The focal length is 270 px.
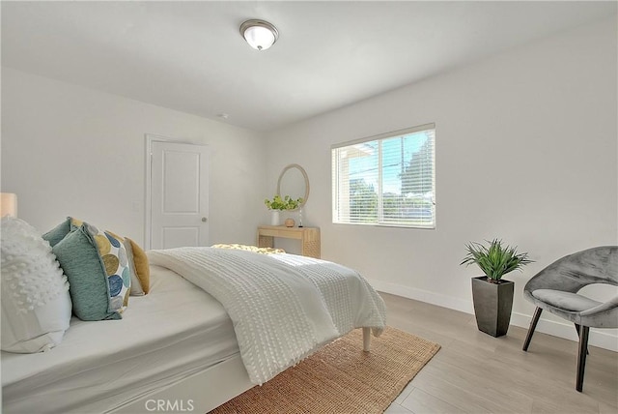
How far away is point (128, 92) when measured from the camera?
319 cm

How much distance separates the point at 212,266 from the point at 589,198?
274cm

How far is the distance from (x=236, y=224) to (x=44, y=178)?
92.6 inches

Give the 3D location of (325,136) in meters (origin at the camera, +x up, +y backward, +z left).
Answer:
(1.03, -3.91, -0.25)

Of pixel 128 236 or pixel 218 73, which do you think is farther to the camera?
pixel 128 236

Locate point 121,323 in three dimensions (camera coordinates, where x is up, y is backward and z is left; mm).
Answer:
(-454, -1040, 733)

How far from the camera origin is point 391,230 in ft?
10.5

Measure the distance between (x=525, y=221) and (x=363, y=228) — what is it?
5.44 ft

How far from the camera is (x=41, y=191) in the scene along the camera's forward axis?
2.80 m

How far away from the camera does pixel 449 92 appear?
2732 mm

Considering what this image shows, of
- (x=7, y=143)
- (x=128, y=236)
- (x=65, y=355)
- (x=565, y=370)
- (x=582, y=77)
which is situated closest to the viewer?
(x=65, y=355)

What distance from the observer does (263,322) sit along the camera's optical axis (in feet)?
3.76

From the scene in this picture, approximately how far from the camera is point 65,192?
116 inches

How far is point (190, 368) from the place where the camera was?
1050mm

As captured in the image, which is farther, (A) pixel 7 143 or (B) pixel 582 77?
(A) pixel 7 143

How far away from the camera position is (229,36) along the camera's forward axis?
214cm

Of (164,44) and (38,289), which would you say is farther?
(164,44)

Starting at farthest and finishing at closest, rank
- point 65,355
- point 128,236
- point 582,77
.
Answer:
1. point 128,236
2. point 582,77
3. point 65,355

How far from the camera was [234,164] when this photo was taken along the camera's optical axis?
4.45 metres

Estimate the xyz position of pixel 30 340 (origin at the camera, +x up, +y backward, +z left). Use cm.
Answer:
(-42, -84, 88)

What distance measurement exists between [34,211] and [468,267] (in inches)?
175

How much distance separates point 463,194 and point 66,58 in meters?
3.99

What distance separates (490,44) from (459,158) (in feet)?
3.24
